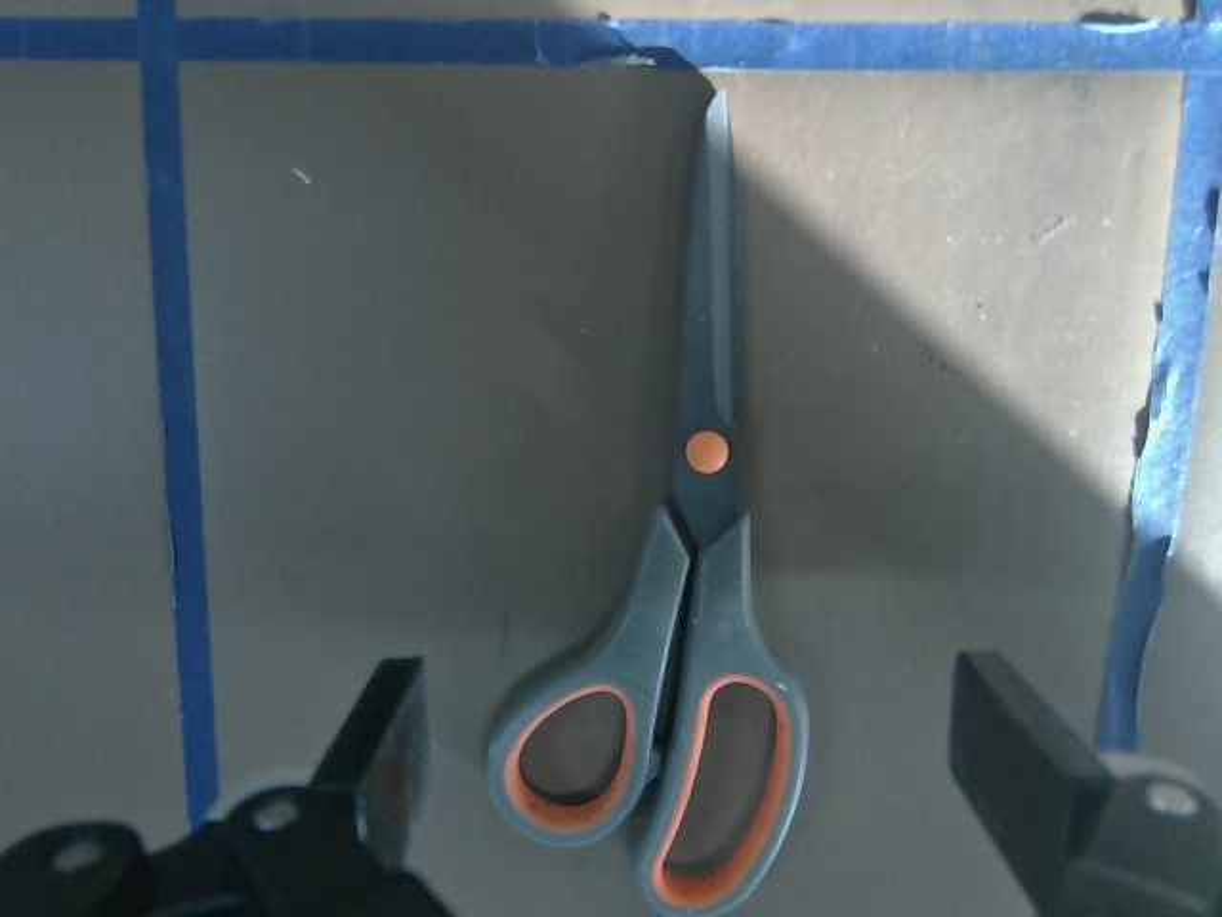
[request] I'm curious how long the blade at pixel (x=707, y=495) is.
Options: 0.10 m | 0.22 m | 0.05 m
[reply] 0.10 m
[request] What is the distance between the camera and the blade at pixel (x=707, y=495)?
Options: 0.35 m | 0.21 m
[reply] 0.21 m
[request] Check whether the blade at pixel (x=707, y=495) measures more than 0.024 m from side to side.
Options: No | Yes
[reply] No
